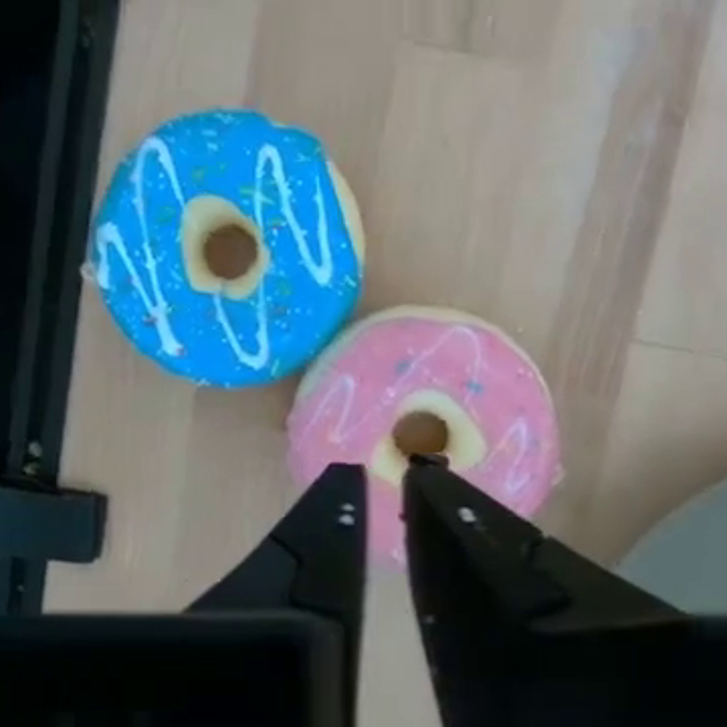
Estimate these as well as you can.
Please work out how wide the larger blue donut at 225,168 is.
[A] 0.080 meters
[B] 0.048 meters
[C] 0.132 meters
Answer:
[A]
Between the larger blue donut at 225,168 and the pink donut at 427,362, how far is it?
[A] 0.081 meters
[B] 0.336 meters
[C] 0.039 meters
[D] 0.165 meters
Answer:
[A]
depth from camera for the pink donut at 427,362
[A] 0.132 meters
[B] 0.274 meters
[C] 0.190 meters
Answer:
[C]
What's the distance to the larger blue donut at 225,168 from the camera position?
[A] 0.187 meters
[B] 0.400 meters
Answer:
[A]
